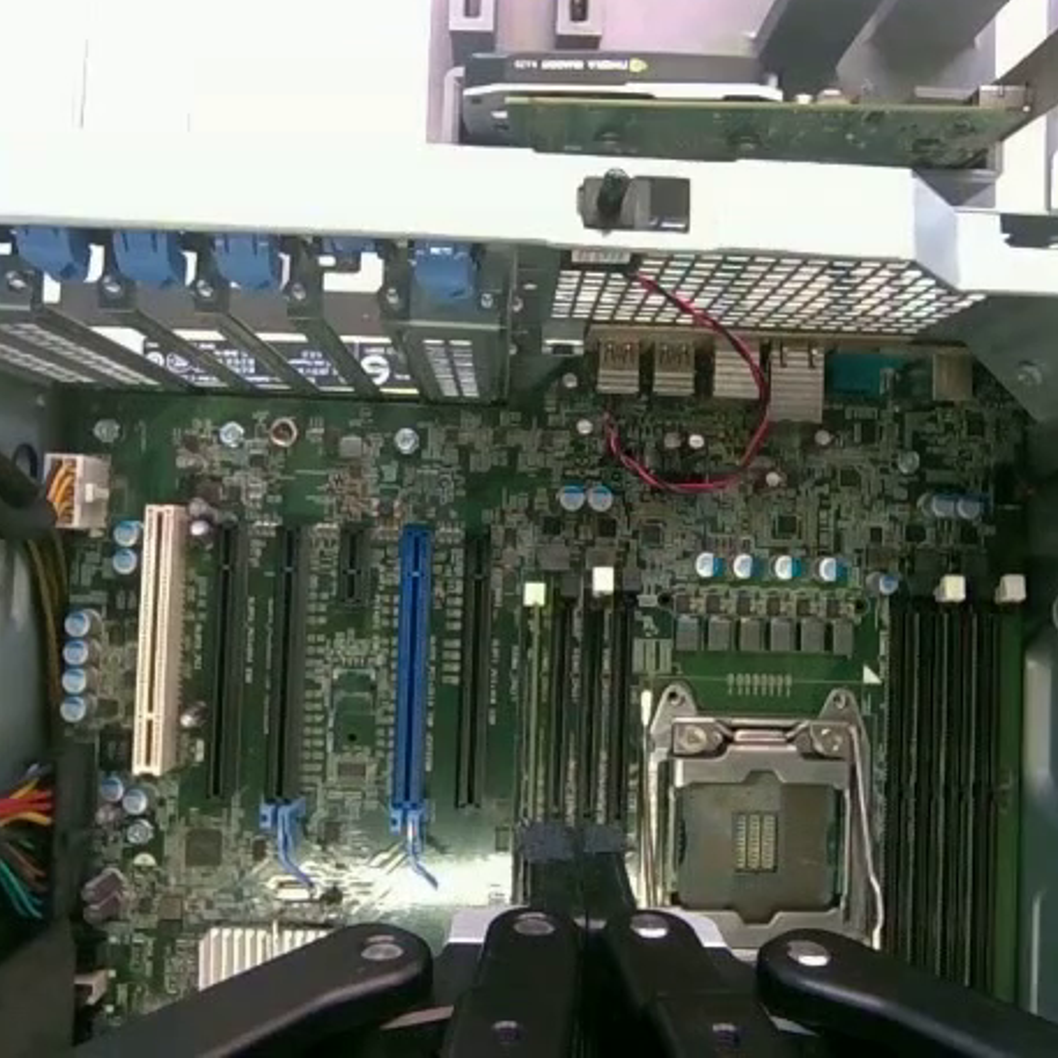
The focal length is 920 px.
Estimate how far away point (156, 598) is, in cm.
29.4
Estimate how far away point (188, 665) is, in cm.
30.4
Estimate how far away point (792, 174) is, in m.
0.16
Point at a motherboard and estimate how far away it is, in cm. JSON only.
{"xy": [397, 640], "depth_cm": 30.1}
